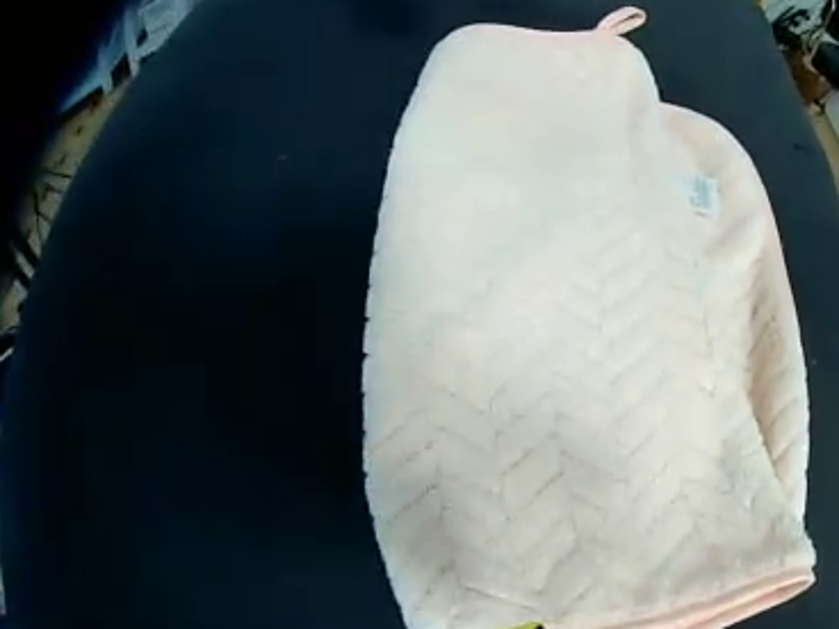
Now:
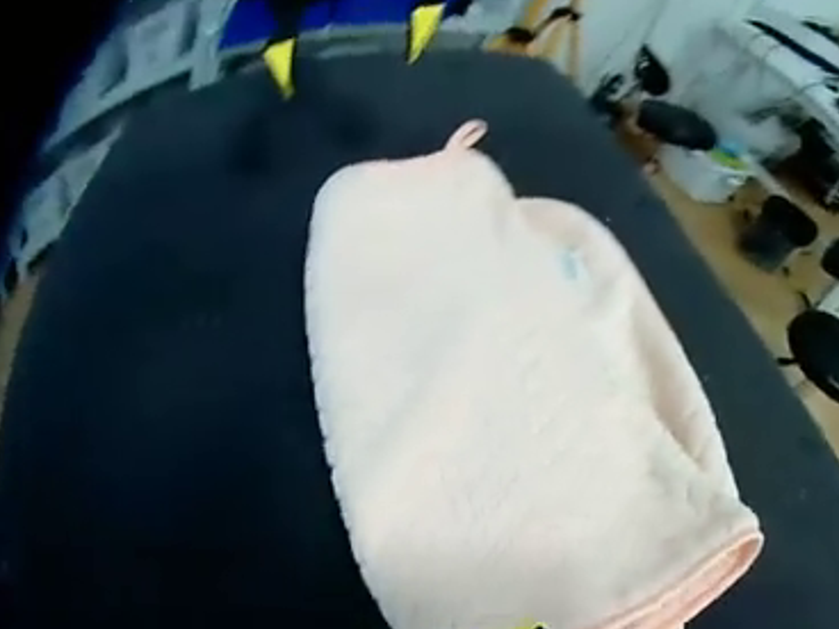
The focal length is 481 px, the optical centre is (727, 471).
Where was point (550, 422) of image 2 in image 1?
[626, 369]
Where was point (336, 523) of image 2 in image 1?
[355, 419]
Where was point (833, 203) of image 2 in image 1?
out of view
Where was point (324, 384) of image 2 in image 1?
[384, 258]
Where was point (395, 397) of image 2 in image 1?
[457, 296]
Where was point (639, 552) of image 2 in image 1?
[678, 552]
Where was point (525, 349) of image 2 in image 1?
[623, 276]
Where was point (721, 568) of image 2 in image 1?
[757, 599]
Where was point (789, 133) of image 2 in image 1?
out of view
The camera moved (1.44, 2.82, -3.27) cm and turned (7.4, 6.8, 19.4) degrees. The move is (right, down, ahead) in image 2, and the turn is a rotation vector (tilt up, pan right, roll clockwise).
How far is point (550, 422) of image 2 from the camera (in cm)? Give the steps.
Same point in image 1: (626, 369)
Lens distortion: too large to triangulate
Depth by eye ~ 24.1 cm
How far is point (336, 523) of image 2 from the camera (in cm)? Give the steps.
Same point in image 1: (355, 419)
Lens distortion: too large to triangulate
Depth by eye ~ 17.4 cm
